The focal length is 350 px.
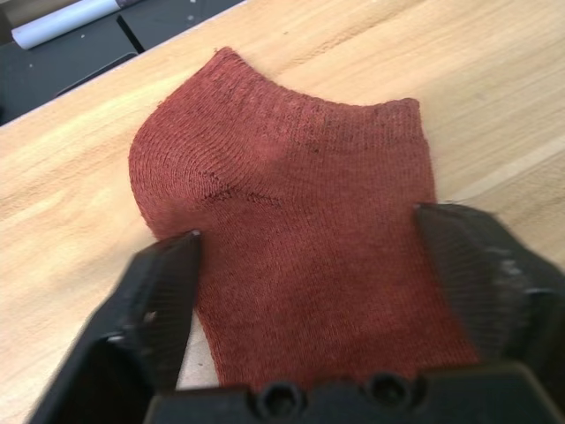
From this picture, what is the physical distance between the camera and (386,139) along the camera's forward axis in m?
0.113

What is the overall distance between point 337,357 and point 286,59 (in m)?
0.097

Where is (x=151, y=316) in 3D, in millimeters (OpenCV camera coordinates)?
(-26, 21, 69)

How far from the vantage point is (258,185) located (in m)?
0.107

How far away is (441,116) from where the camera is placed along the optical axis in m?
0.115

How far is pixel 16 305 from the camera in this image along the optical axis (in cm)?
11.1

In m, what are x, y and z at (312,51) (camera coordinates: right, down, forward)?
(0.011, -0.056, 0.122)

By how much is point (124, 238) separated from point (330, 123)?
0.077 metres

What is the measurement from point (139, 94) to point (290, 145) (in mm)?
57

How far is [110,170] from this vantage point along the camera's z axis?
0.388 feet

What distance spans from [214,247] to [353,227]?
0.042 m

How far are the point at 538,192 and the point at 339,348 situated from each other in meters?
0.079

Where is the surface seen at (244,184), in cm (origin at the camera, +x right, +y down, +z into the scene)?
(-1.1, -0.8, 10.7)

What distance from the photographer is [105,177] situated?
0.387 ft

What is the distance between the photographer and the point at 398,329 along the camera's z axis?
91mm

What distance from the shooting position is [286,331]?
0.312 feet

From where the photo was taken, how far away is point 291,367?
3.64 inches

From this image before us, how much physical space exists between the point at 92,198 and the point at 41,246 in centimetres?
2.3

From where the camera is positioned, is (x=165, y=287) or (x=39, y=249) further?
(x=39, y=249)

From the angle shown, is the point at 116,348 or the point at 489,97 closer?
the point at 116,348

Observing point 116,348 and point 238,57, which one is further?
point 238,57
